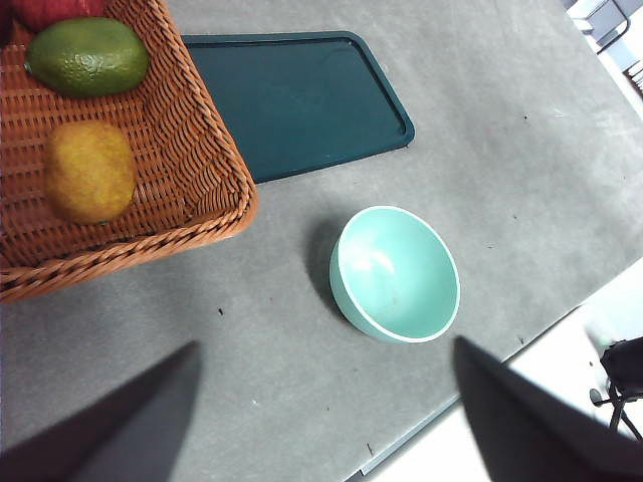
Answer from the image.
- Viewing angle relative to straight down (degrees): 36 degrees
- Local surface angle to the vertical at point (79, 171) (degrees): 71 degrees
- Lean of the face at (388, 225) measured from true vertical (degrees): 14 degrees
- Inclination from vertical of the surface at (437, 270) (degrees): 20 degrees
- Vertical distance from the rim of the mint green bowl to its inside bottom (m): 0.052 meters
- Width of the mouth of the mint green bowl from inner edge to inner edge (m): 0.114 meters
